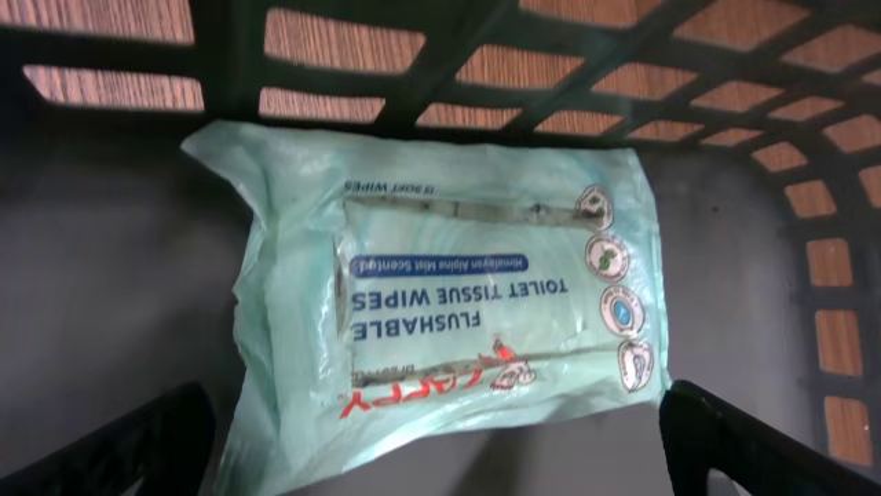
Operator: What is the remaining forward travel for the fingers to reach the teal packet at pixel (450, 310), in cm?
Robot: 1.6
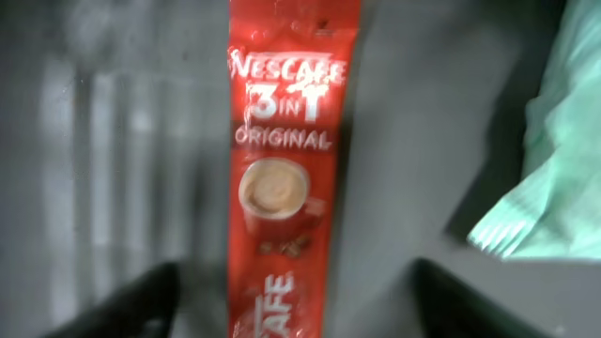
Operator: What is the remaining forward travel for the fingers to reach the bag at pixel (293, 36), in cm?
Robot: 1.8
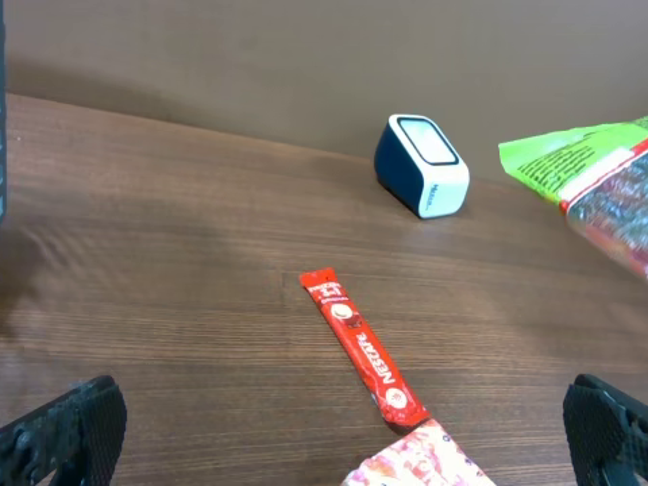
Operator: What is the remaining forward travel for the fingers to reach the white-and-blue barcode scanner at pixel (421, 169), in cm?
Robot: 43.4
